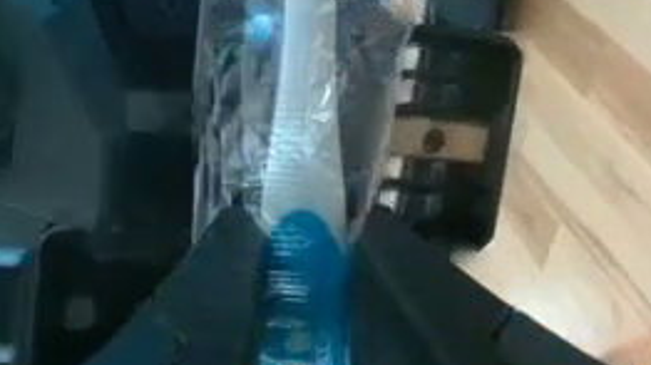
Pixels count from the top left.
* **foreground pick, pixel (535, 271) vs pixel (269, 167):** pixel (269, 167)
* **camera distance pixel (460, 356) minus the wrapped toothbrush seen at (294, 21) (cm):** -3.4
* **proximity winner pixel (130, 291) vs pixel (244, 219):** pixel (244, 219)
